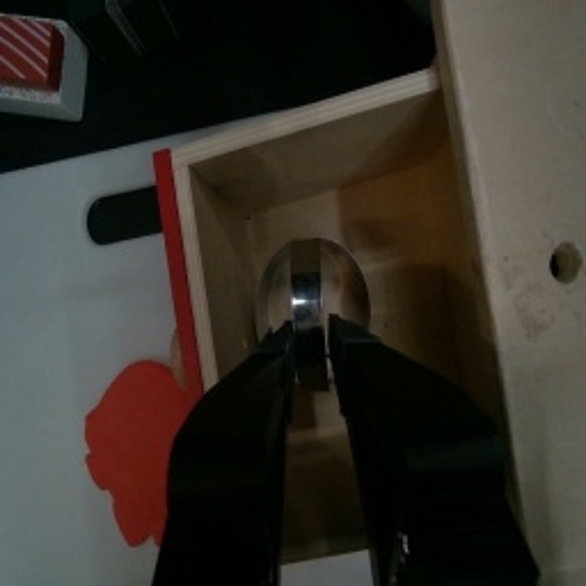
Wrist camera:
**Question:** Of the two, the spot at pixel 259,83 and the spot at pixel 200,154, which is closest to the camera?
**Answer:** Of the spot at pixel 259,83 and the spot at pixel 200,154, the shallower in depth is the spot at pixel 200,154.

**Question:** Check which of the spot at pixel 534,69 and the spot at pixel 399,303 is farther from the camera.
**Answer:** Between the spot at pixel 534,69 and the spot at pixel 399,303, the more distant from the lens is the spot at pixel 399,303.

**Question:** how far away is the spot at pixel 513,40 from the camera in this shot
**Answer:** Seen from the camera, the spot at pixel 513,40 lies at a depth of 107 mm.

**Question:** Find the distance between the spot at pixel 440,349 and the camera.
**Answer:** From the look of it, the spot at pixel 440,349 is 186 mm from the camera.

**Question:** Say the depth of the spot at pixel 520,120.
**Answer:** The camera sees the spot at pixel 520,120 at a depth of 106 mm.

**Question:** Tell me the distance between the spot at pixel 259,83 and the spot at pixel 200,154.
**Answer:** Measured point to point, the spot at pixel 259,83 and the spot at pixel 200,154 are 108 mm apart.

